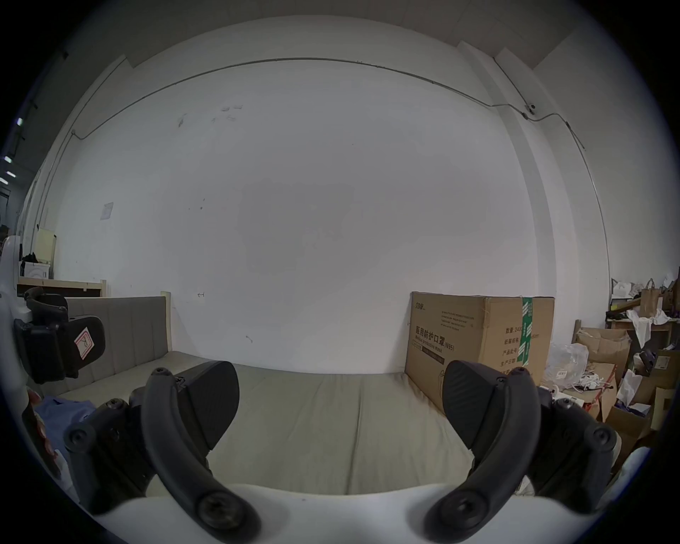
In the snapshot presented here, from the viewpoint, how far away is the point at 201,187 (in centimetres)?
105.8

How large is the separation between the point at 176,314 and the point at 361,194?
140.2cm

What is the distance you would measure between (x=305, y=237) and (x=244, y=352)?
2.490 ft

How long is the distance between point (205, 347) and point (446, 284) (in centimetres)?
155.8

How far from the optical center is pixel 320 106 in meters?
1.190

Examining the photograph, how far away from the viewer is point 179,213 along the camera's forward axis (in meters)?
1.030

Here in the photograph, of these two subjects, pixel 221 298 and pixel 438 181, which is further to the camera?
pixel 438 181

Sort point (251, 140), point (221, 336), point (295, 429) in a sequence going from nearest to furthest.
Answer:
point (295, 429)
point (221, 336)
point (251, 140)

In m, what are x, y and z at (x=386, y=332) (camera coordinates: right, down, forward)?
(0.272, 0.348, 1.119)

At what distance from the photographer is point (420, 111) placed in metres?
1.237

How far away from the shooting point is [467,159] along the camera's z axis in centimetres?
122.9

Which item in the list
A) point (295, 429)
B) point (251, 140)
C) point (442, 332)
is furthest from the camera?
point (251, 140)

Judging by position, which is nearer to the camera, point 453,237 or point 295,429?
point 295,429

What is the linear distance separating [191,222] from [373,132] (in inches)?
54.57

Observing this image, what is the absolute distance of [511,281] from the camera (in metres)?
1.206

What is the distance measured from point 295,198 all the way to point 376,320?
2.802ft

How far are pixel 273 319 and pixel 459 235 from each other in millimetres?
1298

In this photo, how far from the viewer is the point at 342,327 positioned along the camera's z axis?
43.17 inches

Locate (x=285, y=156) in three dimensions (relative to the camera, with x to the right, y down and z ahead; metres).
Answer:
(-0.351, -0.751, 1.134)

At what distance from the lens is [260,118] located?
3.728 feet

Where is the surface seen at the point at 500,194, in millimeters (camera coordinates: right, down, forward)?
(1326, -642, 1232)

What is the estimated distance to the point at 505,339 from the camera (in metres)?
0.537

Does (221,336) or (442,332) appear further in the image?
(221,336)
